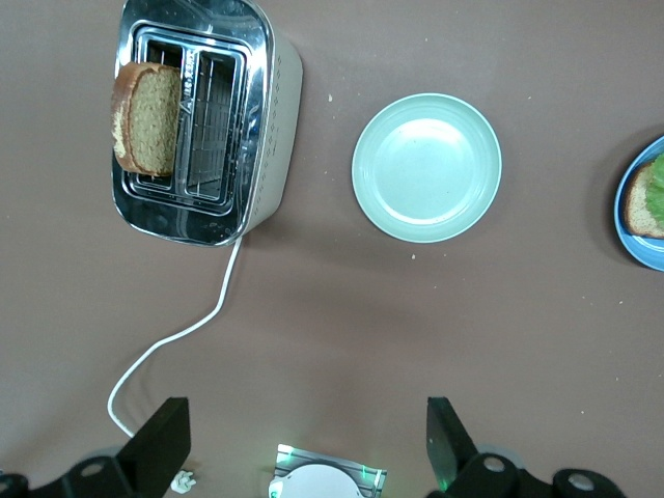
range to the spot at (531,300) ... 24 in
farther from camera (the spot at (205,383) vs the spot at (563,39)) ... the spot at (205,383)
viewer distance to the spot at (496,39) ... 20 in
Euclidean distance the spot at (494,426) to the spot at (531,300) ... 9 in
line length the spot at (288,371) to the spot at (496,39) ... 23 in
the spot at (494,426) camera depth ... 26 in
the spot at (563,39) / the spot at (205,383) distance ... 29 in
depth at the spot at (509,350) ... 25 in
